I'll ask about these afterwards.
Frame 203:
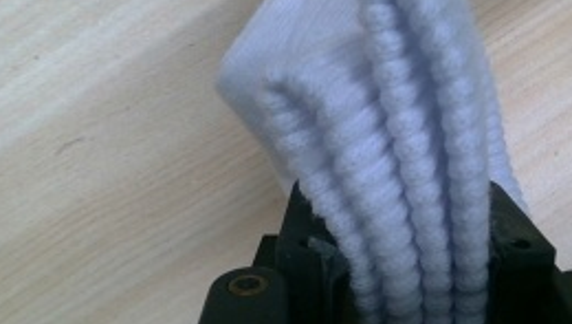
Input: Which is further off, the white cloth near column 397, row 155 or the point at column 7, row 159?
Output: the point at column 7, row 159
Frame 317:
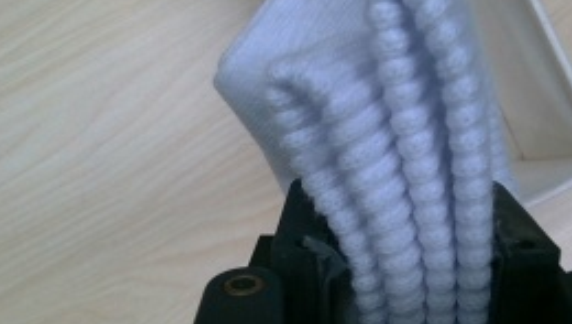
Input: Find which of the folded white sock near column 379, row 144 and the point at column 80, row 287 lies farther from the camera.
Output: the point at column 80, row 287
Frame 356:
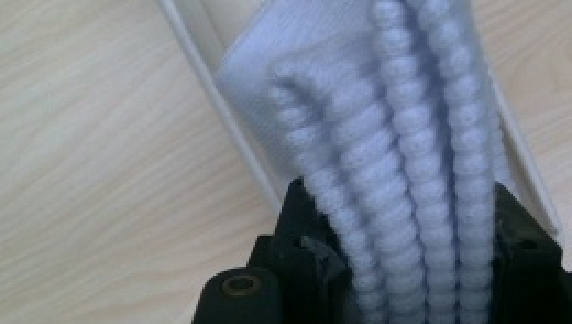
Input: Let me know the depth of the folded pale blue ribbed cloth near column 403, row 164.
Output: 8.1 cm
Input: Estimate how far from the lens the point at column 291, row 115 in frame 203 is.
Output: 8.7 cm
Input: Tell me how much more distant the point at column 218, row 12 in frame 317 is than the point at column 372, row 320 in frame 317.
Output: 24.9 cm
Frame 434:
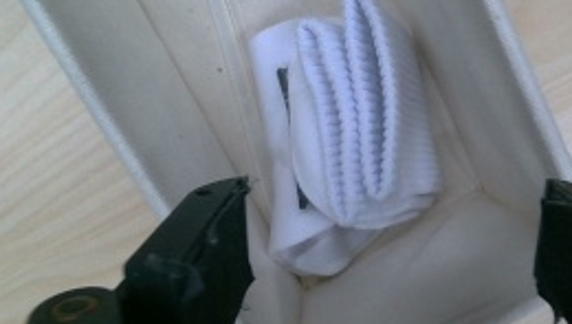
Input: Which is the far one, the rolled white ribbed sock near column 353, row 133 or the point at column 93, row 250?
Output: the point at column 93, row 250
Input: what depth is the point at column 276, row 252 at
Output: 20.7 cm
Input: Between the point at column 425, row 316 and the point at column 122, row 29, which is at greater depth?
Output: the point at column 122, row 29
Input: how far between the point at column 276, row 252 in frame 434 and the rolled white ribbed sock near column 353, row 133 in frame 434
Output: 7.6 cm
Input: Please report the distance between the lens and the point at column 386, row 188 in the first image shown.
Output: 7.9 cm
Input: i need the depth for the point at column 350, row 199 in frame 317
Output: 8.5 cm
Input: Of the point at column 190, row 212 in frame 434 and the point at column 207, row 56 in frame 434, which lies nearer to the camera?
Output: the point at column 190, row 212 in frame 434
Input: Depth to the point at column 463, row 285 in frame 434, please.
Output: 14.1 cm
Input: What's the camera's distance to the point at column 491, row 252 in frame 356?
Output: 7.7 cm
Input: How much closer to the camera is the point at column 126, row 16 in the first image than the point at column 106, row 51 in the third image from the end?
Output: 18.7 cm
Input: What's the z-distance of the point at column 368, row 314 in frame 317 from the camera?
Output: 8.3 cm
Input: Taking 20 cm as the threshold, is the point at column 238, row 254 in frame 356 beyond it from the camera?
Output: yes
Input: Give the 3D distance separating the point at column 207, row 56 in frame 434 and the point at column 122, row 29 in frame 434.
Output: 5.0 cm
